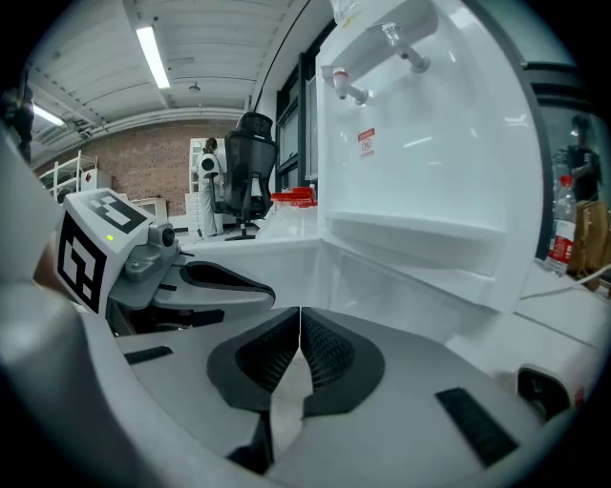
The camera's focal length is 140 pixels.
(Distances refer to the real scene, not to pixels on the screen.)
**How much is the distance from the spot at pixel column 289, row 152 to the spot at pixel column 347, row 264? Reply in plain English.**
The distance of the spot at pixel column 289, row 152 from the spot at pixel column 347, row 264 is about 1982 millimetres.

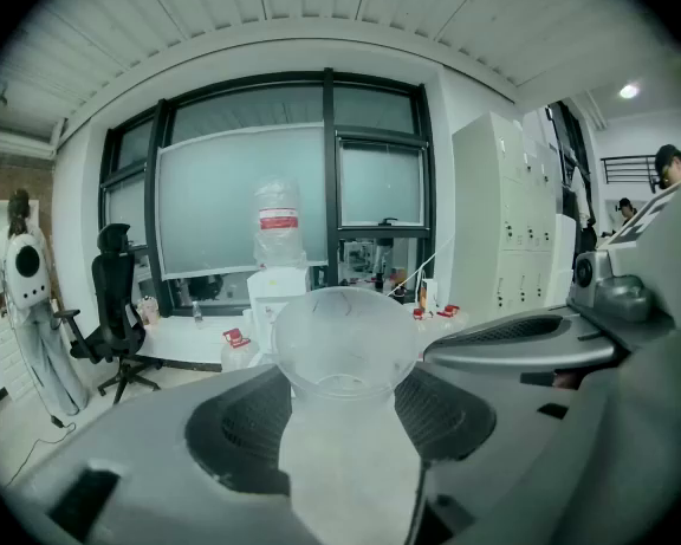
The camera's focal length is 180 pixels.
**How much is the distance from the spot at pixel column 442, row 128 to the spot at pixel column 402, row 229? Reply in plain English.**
The distance of the spot at pixel column 442, row 128 from the spot at pixel column 402, row 229 is about 978 millimetres.

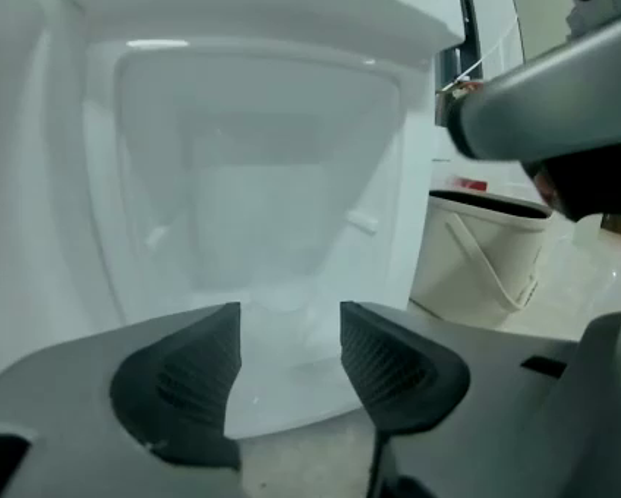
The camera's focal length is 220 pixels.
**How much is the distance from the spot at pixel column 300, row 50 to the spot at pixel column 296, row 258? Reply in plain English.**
The distance of the spot at pixel column 300, row 50 from the spot at pixel column 296, row 258 is about 296 millimetres.

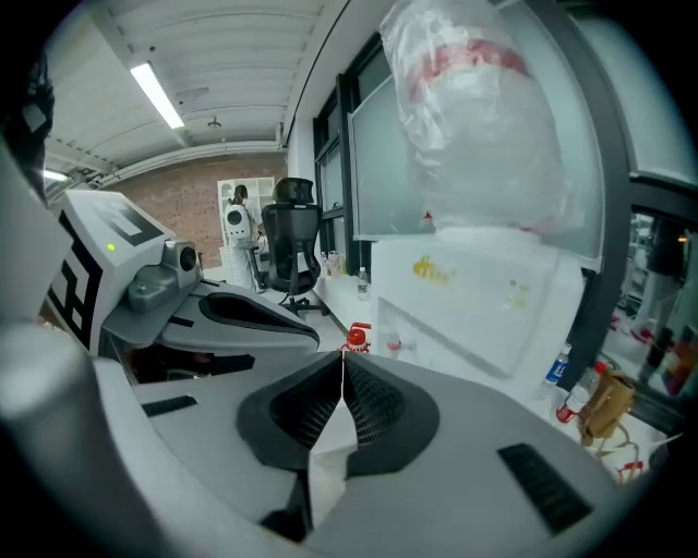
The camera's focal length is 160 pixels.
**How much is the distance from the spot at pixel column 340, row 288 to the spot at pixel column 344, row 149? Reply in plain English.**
The distance of the spot at pixel column 340, row 288 from the spot at pixel column 344, row 149 is about 1266 millimetres.

